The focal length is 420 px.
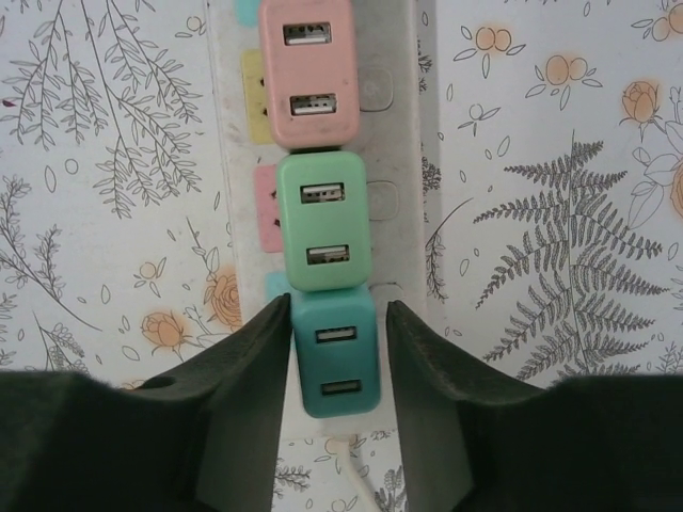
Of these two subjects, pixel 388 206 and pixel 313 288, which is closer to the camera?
pixel 313 288

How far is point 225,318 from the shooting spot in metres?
0.202

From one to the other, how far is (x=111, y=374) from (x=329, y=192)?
157 millimetres

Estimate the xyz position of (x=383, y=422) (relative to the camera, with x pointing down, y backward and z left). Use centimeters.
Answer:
(7.5, -18.5, -1.8)

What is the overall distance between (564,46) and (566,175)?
5.8 centimetres

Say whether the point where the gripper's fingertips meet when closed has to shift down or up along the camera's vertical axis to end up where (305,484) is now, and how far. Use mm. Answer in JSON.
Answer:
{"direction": "down", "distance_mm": 104}

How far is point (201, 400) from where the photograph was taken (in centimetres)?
6.1

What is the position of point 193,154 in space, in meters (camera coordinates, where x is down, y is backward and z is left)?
(-0.045, -0.186, 0.067)

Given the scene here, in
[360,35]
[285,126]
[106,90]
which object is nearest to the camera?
[285,126]

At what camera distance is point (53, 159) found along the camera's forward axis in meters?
0.182

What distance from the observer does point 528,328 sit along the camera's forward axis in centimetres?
21.5

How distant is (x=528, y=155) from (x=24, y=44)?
8.88 inches

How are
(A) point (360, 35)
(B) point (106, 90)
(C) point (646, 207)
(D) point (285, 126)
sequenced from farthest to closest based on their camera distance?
1. (C) point (646, 207)
2. (B) point (106, 90)
3. (A) point (360, 35)
4. (D) point (285, 126)

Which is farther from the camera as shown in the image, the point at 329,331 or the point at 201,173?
the point at 201,173

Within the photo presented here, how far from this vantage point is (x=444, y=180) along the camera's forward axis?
0.197m

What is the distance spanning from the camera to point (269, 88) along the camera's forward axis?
0.113 metres

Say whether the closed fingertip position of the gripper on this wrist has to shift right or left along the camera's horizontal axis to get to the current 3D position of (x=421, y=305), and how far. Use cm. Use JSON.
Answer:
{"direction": "right", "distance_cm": 3.4}

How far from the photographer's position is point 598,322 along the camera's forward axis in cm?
21.7

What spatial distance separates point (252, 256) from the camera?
16.7 centimetres

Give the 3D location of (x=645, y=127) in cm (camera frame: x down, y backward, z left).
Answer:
(-6.1, -19.9, -14.5)

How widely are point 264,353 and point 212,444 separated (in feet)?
0.121

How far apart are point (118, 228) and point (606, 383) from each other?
0.658 ft

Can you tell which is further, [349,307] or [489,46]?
[489,46]

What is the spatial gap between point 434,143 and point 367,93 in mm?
49

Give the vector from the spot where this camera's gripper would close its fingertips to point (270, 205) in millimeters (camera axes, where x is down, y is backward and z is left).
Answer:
(-38, -10, 26)

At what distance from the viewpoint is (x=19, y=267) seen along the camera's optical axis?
19.0 centimetres

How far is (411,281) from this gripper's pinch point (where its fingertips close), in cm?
3.9
